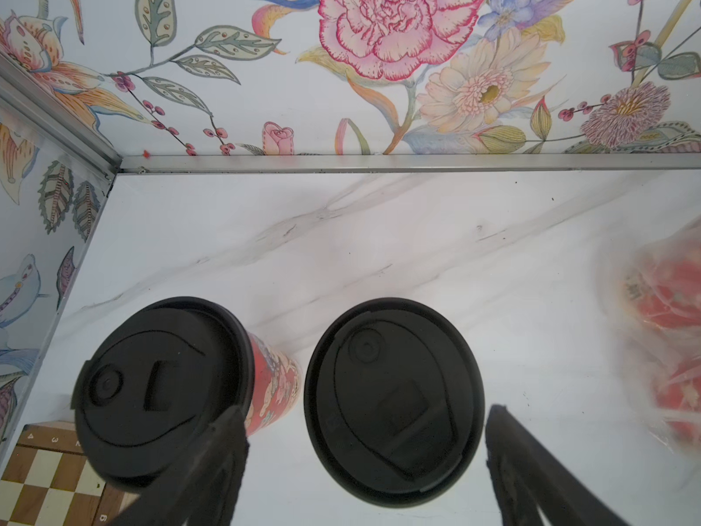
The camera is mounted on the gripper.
The z-distance from the camera to point <553, 115> is 34.9 cm.
The z-distance from the camera to the black-lidded cup seen at <393, 401> is 13.5 cm.
The z-distance from the camera to point <516, 427> is 8.0 cm.
The z-distance from the camera to point <435, 165> is 39.3 cm.
The z-distance from the camera to point <639, 462> is 25.5 cm.
